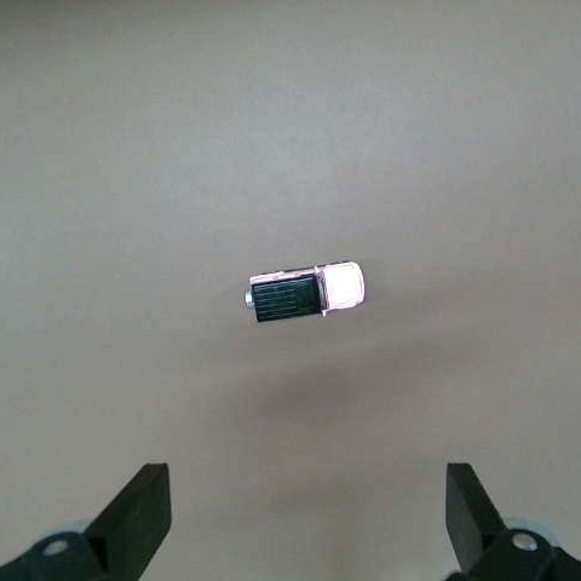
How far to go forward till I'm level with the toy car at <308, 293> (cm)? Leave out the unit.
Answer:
34.4
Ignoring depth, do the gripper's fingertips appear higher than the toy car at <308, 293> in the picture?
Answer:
no
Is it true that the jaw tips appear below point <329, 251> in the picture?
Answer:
yes
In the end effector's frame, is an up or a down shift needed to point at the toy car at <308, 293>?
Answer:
up
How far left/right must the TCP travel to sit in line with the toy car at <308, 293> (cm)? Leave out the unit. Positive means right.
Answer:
-2.3
